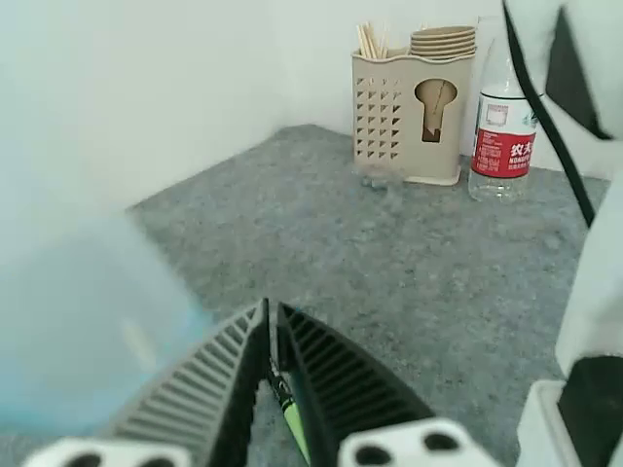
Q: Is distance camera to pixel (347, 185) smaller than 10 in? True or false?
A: false
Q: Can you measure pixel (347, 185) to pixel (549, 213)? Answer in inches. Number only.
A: 9
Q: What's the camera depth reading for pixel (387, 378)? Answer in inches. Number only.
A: 4
